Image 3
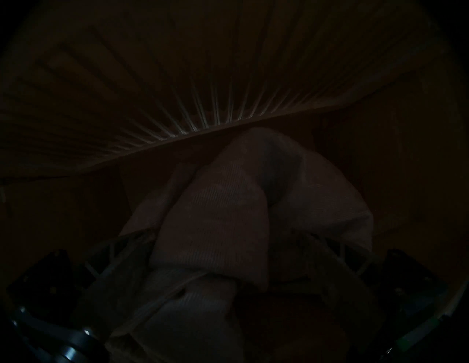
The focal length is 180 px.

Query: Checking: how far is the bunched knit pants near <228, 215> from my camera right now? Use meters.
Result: around 0.093 metres
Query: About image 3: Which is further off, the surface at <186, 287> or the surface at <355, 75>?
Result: the surface at <355, 75>
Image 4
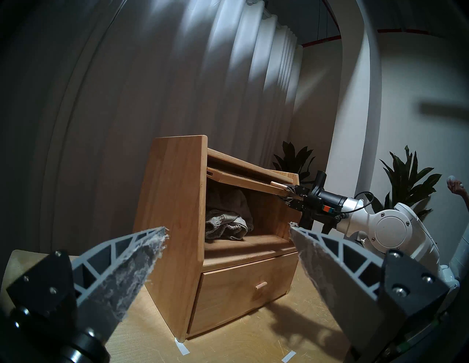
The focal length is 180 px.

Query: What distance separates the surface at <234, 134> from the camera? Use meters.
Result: around 1.410 metres
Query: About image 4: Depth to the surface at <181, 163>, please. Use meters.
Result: around 0.379 metres
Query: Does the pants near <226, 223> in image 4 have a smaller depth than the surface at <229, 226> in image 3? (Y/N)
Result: N
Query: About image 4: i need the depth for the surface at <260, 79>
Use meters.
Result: around 1.591 metres
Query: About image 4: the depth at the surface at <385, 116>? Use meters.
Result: around 1.371 metres
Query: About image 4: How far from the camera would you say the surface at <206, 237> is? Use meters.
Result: around 0.408 metres
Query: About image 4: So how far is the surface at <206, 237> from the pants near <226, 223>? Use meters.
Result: around 0.059 metres
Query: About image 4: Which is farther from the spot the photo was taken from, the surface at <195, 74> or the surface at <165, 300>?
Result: the surface at <195, 74>
